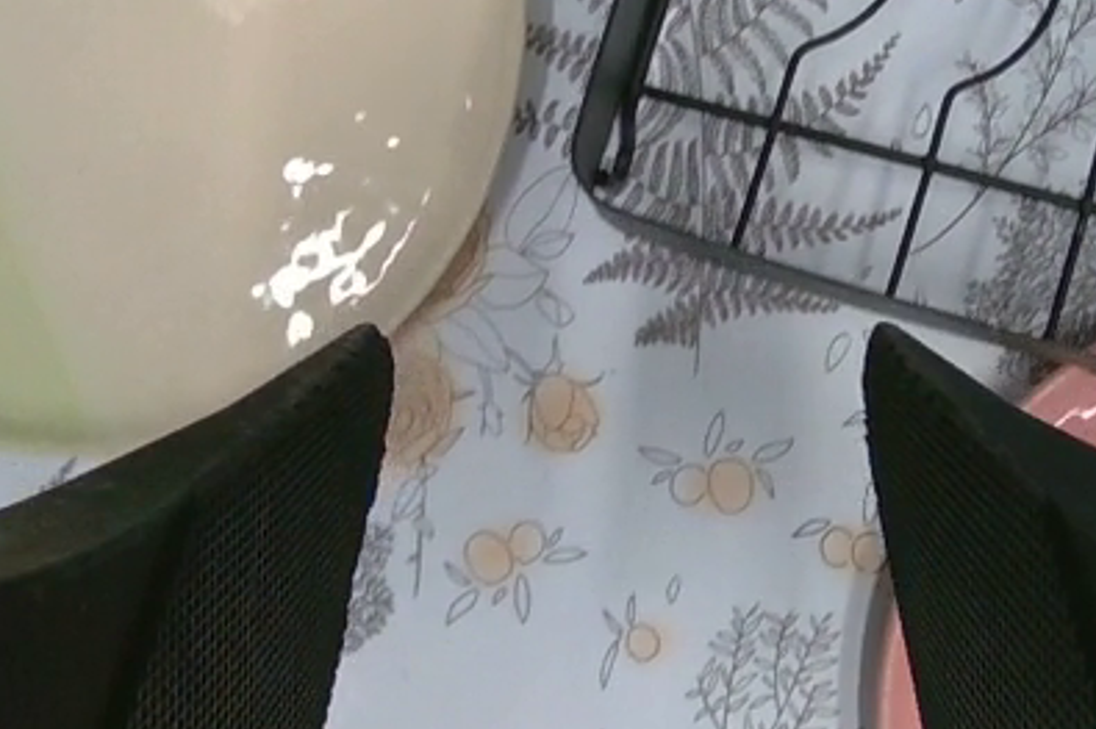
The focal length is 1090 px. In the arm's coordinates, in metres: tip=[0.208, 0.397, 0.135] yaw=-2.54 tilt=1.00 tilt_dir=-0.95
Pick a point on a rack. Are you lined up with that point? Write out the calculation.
Rack: at (1016, 239)
Going straight down, the gripper lands at: (640, 346)
Gap right in the picture ≈ 0.091 m
Gap up in the picture ≈ 0.026 m
Picture right, in the arm's axes = (cos(yaw), sin(yaw)) = (cos(-2.54), sin(-2.54)) = (-0.824, -0.566)
Picture up, in the arm's axes = (-sin(yaw), cos(yaw)) = (0.566, -0.824)
Move = gap right * picture right + gap up * picture up = 0.091 * (-0.824, -0.566) + 0.026 * (0.566, -0.824) = (-0.060, -0.073) m
New position = tip + move = (0.208, 0.397) + (-0.060, -0.073) = (0.148, 0.324) m
Length of the move = sqrt((-0.060)^2 + (-0.073)^2) = 0.094 m
Lined up (within 0.02 m)? 0.094 >= 0.02, so no
